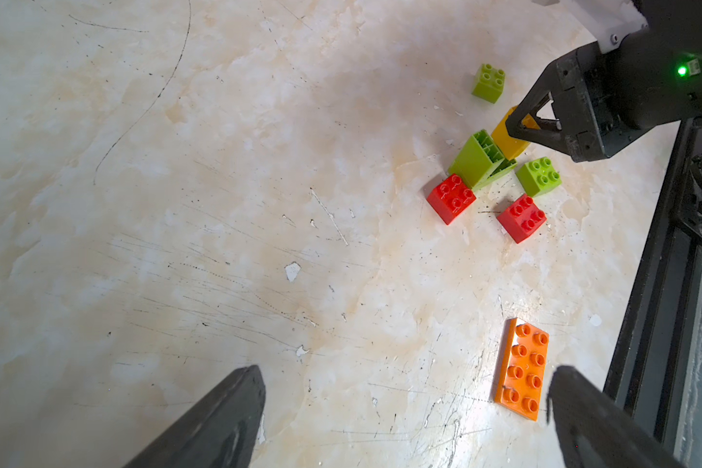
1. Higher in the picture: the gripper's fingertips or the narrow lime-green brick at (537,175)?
In the picture, the narrow lime-green brick at (537,175) appears higher than the gripper's fingertips.
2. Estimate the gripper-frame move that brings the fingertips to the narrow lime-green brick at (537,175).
It's 14.1cm right, 3.9cm down and 24.7cm forward in the gripper's frame.
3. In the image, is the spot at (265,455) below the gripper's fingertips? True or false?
True.
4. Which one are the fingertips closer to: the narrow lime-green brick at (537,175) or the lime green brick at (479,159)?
It's the lime green brick that's closer.
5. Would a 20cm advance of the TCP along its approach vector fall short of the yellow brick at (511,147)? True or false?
true
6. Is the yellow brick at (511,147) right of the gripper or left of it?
For the yellow brick at (511,147), it's right.
